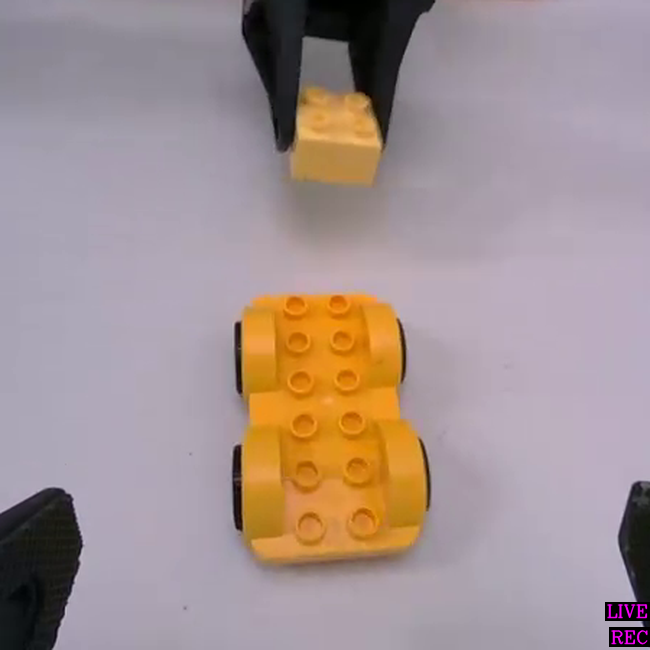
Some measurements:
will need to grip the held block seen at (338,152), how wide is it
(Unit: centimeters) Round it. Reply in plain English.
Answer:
roughly 3 cm
